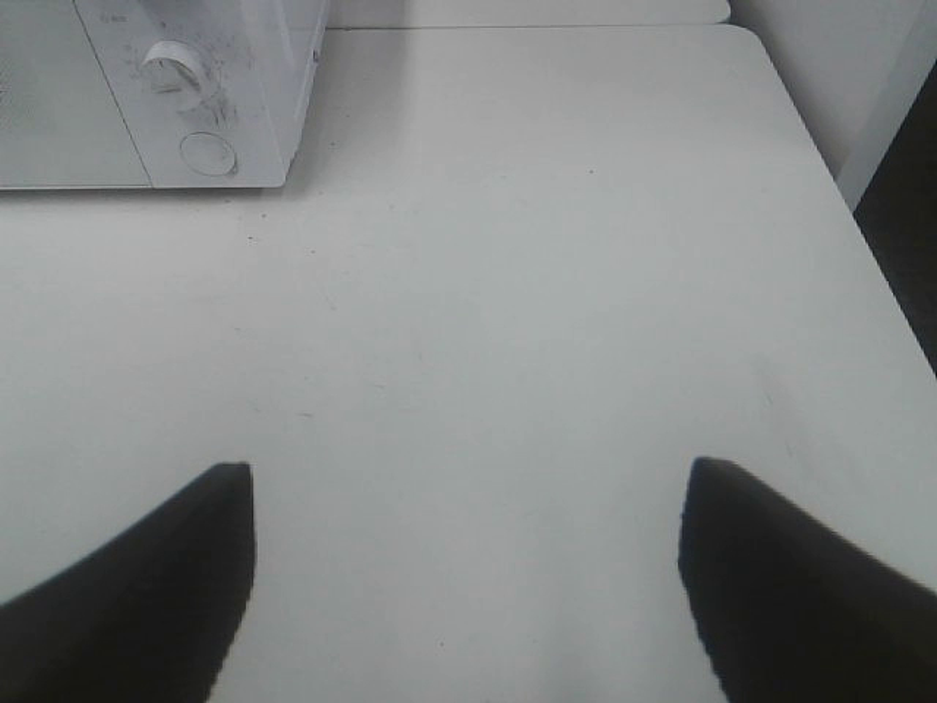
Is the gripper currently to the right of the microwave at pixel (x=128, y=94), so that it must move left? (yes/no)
yes
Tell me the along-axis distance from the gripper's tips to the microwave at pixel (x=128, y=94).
38.3cm
